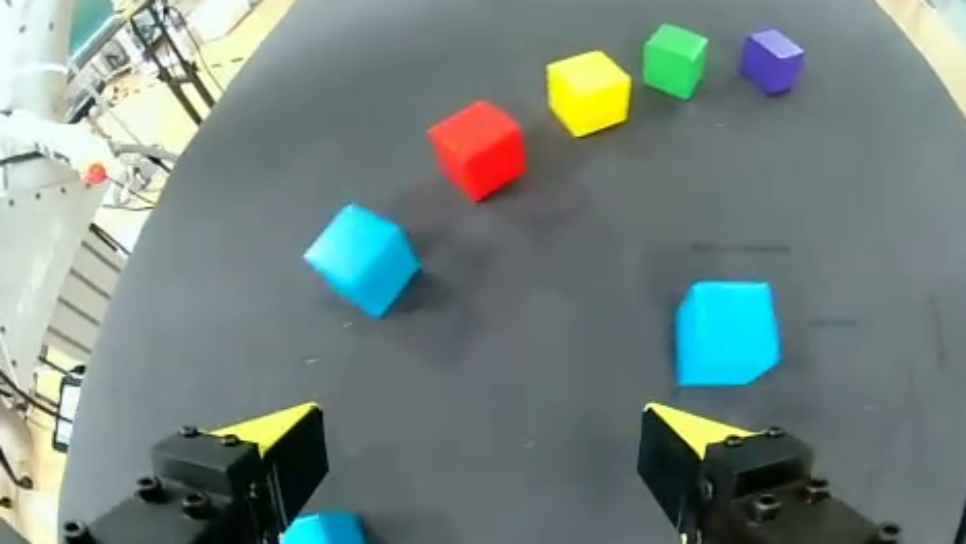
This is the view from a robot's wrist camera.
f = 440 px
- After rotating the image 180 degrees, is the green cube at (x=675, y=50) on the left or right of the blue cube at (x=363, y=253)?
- Left.
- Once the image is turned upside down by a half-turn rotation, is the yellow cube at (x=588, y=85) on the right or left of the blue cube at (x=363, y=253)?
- Left.
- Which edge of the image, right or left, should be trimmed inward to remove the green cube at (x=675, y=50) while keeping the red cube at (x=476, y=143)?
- Right.
